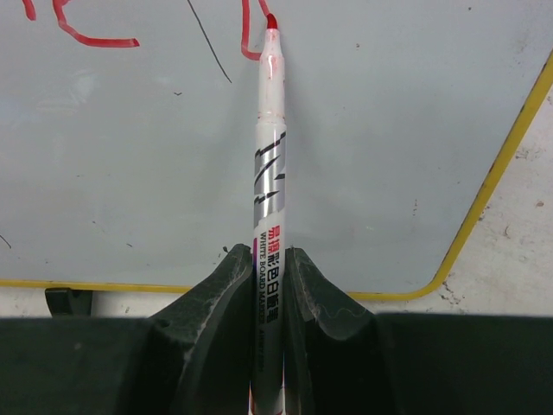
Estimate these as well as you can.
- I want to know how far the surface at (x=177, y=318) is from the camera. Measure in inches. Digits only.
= 2.9
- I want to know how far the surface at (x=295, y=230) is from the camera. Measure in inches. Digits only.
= 6.9
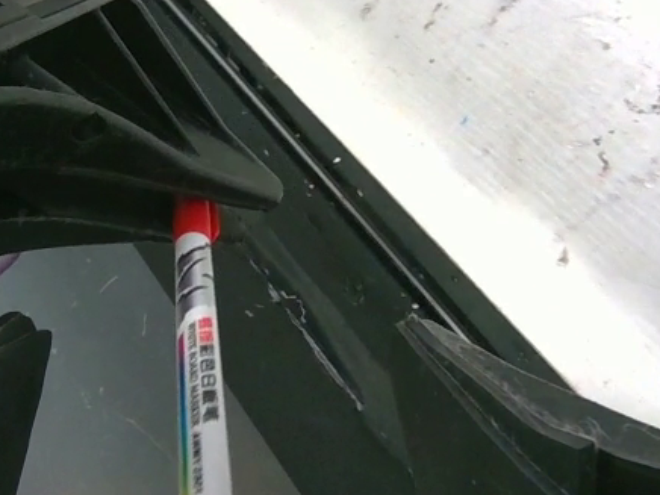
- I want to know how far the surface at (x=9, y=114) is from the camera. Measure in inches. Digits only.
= 4.8
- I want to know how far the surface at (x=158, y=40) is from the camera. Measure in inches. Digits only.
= 7.5
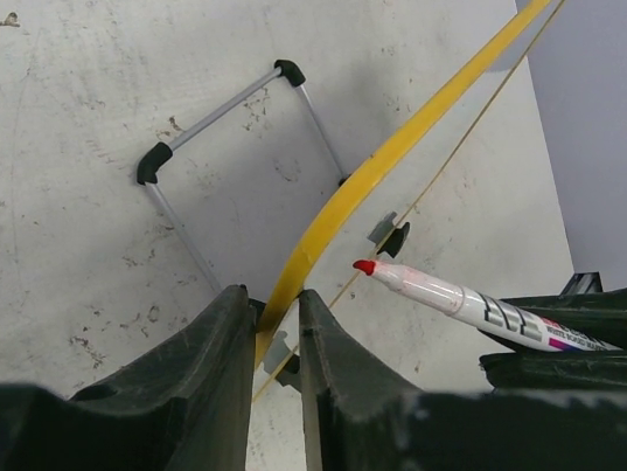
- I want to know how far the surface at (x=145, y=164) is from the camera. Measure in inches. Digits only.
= 10.6
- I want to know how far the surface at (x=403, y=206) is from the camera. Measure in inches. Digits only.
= 18.0
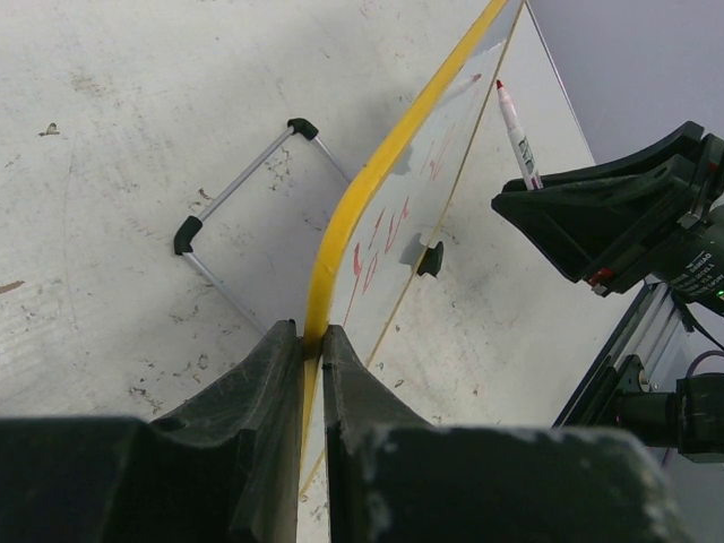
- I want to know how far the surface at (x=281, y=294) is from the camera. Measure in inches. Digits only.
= 13.5
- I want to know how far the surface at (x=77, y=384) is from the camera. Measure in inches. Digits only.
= 9.8
